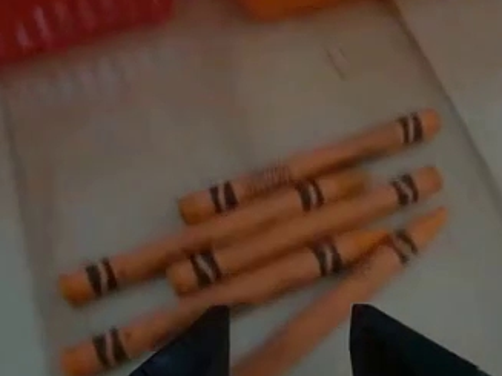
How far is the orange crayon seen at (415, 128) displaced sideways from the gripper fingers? 4.1 cm to the right
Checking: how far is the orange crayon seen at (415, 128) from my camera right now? 15.0 cm
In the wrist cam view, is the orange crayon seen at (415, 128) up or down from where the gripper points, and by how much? 3.4 cm up
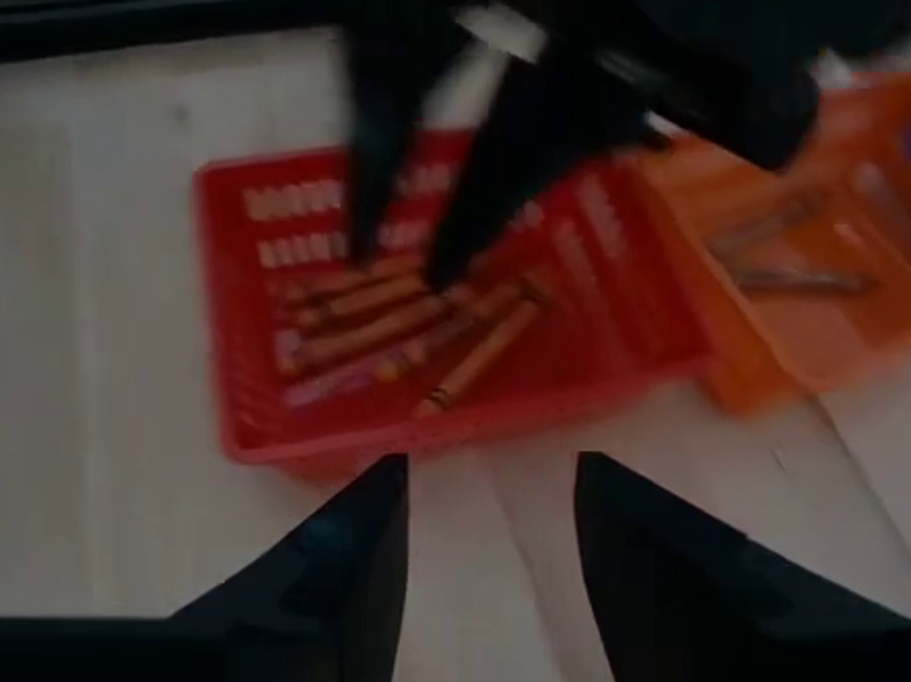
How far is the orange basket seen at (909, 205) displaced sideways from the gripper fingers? 20.2 cm to the right
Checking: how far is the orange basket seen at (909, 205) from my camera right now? 29.3 cm
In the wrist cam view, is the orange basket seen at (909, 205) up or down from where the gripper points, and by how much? 1.8 cm up
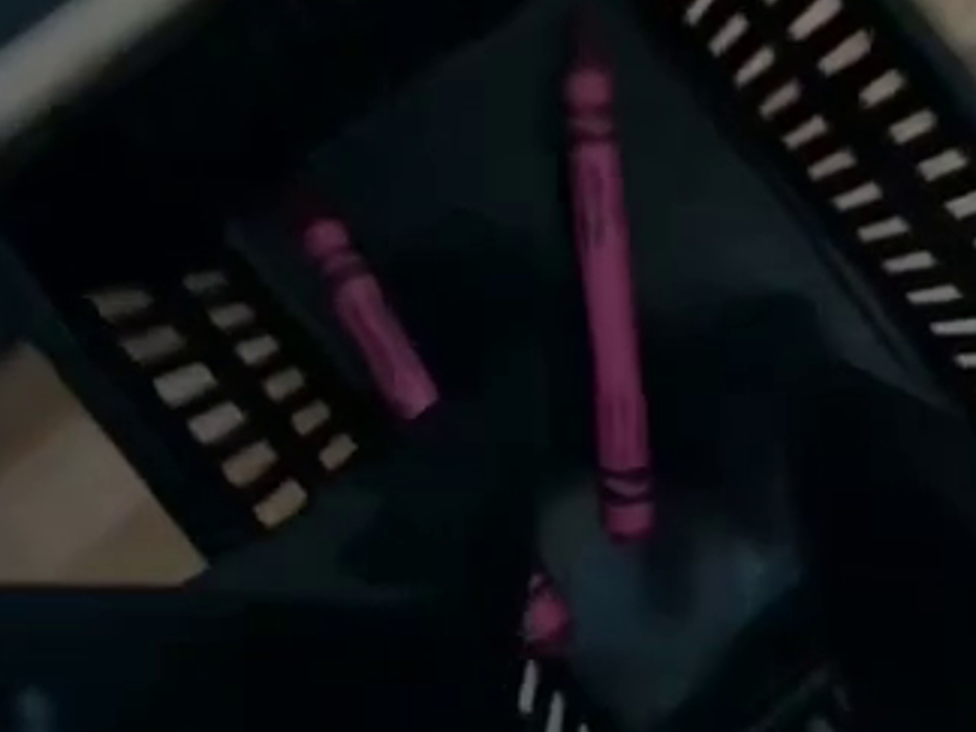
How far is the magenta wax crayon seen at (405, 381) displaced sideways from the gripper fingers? 4.1 cm to the left
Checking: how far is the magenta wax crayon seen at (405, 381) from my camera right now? 16.4 cm
